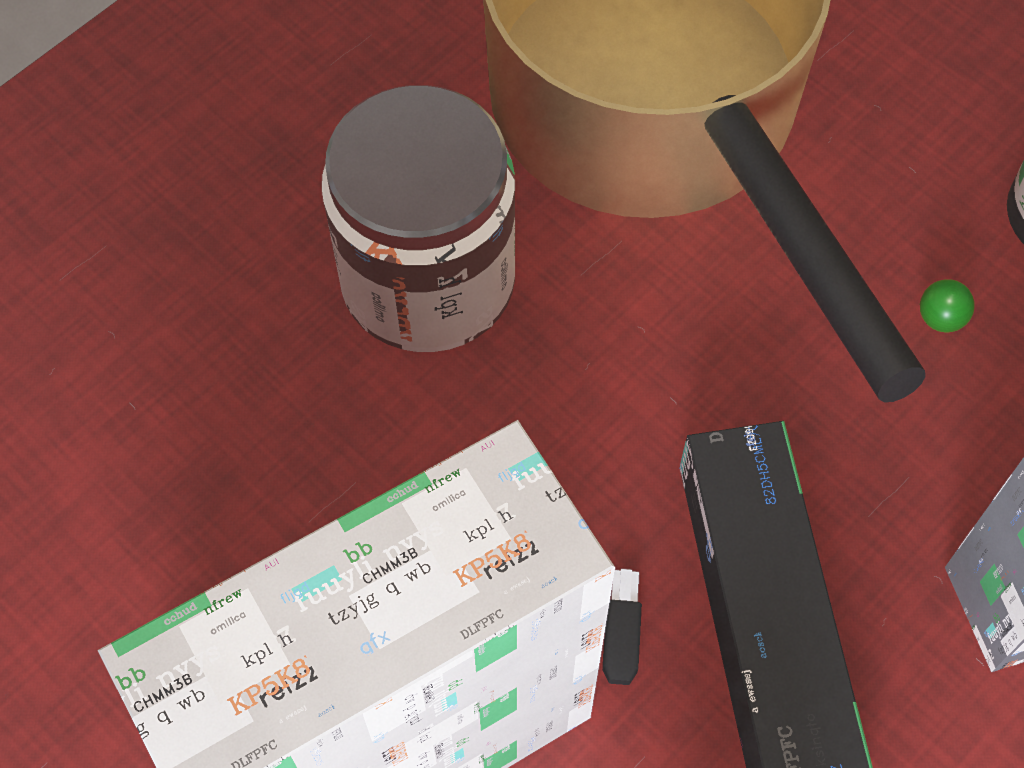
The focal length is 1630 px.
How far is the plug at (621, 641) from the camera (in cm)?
75.1
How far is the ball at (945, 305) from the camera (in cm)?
75.5
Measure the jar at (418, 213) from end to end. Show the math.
Real size ≈ 13.1 cm
Edge pixels: (418, 85), (418, 351)
Size in the image = 351 − 85 = 266 px
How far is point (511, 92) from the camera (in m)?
0.80
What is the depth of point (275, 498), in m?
0.77
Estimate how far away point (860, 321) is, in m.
0.68
